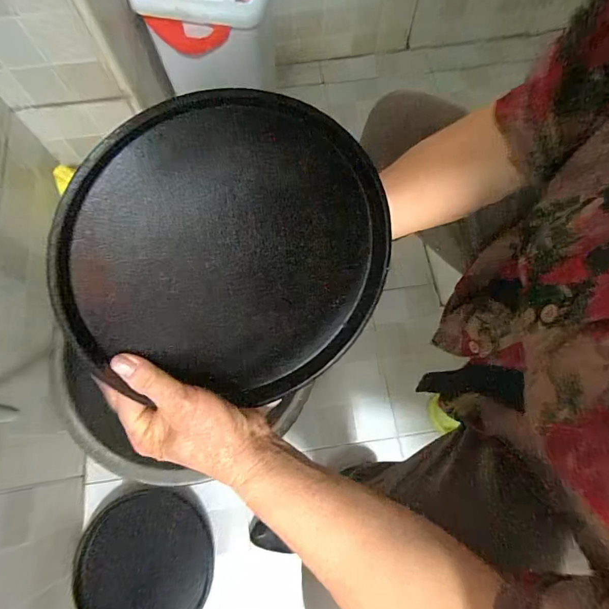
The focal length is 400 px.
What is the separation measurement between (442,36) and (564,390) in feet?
3.668

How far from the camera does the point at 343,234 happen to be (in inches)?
12.59

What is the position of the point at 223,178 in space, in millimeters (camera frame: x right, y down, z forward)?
(-55, -86, 272)

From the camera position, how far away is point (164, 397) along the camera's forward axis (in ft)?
0.920

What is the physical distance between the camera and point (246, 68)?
102.9cm

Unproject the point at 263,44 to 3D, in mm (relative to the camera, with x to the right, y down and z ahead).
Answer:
(-104, -655, 992)

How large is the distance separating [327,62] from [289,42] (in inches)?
4.64

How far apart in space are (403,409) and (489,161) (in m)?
0.580

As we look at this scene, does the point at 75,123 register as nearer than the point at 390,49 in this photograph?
Yes

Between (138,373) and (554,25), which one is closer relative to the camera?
(138,373)

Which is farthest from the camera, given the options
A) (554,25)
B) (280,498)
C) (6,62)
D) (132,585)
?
(554,25)

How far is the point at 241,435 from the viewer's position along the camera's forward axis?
0.292m

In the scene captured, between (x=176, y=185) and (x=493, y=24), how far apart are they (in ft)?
3.799

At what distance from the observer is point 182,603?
0.702 m

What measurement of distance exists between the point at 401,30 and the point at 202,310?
105.9 centimetres

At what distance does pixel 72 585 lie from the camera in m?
0.671

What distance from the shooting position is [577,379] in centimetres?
24.6

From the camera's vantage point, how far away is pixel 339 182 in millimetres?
292

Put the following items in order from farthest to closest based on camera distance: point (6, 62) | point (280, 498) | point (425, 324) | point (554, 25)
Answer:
point (554, 25), point (425, 324), point (6, 62), point (280, 498)

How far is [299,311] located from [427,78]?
106.3 centimetres

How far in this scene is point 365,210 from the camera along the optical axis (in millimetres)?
310

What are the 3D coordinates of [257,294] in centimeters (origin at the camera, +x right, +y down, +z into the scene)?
(-3.9, -0.8, 33.3)
